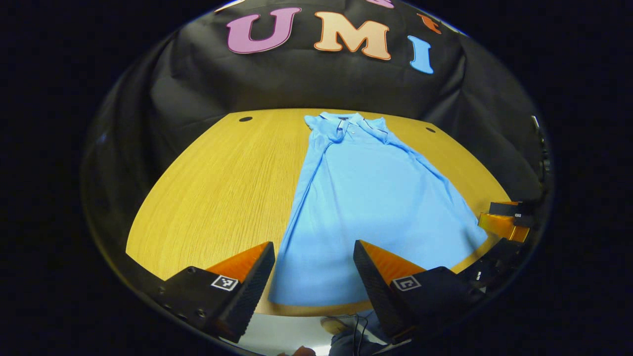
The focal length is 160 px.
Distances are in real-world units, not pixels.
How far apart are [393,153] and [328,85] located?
443 mm

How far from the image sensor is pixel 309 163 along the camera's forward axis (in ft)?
0.993

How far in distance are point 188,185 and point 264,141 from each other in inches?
8.80

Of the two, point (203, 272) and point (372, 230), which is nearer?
point (203, 272)

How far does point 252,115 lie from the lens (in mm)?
558

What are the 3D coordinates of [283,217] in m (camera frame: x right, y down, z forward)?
(-0.046, 0.059, 0.213)

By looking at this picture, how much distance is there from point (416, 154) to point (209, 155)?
52.7cm

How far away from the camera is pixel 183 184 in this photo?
24.3 centimetres

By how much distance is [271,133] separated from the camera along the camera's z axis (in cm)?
41.6

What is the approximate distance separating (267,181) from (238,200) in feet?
0.212

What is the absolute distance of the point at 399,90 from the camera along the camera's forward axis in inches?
21.33

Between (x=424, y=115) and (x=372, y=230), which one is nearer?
(x=372, y=230)

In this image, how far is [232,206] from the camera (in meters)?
0.219

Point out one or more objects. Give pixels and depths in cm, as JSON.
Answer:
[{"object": "wooden table", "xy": [222, 188], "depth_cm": 24.6}, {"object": "light blue polo shirt", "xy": [366, 198], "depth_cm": 24.6}]

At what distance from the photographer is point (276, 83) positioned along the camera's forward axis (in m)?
0.524

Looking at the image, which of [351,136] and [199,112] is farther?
[199,112]

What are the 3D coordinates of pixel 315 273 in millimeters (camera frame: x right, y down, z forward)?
(-2, 121, 153)

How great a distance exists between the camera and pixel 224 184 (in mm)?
254
